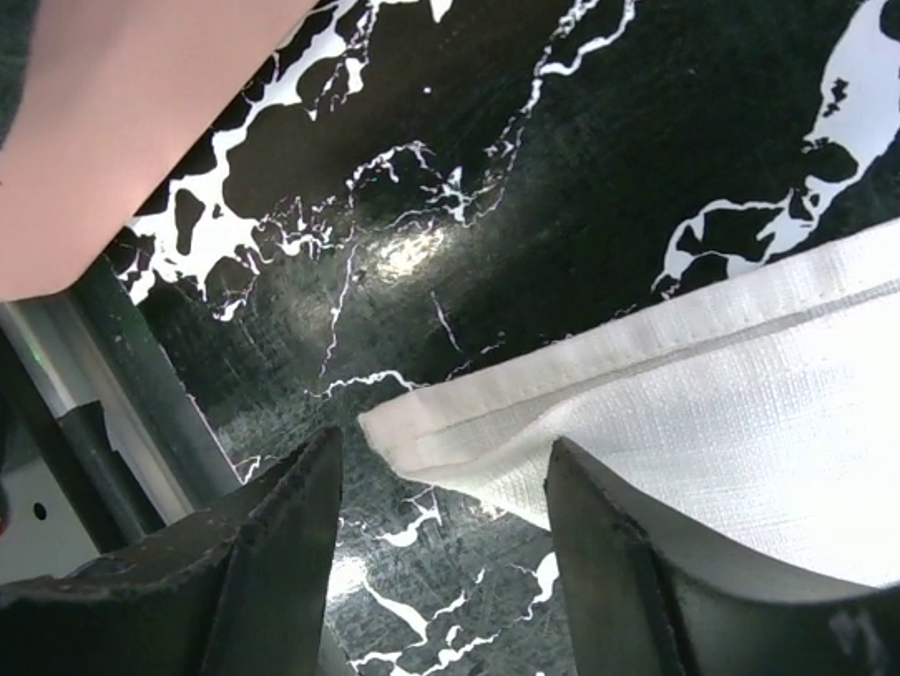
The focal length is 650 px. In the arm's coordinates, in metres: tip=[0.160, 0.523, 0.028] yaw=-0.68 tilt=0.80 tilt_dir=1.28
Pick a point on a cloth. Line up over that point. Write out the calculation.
Cloth: pixel (787, 401)
Going straight down, the gripper lands at: (456, 439)
Error right in the image ≈ 0.073 m
Error up in the image ≈ 0.014 m
Image right, in the arm's axes = (cos(yaw), sin(yaw)) = (cos(-0.68), sin(-0.68)) = (0.778, -0.629)
Image up, in the arm's axes = (-sin(yaw), cos(yaw)) = (0.629, 0.778)
Move = error right * image right + error up * image up = 0.073 * (0.778, -0.629) + 0.014 * (0.629, 0.778) = (0.066, -0.035) m
New position = tip + move = (0.160, 0.523) + (0.066, -0.035) = (0.226, 0.488) m
Length of the move = sqrt(0.066^2 + (-0.035)^2) = 0.075 m
Lined up before moving (within 0.02 m)? 0.075 >= 0.02, so no
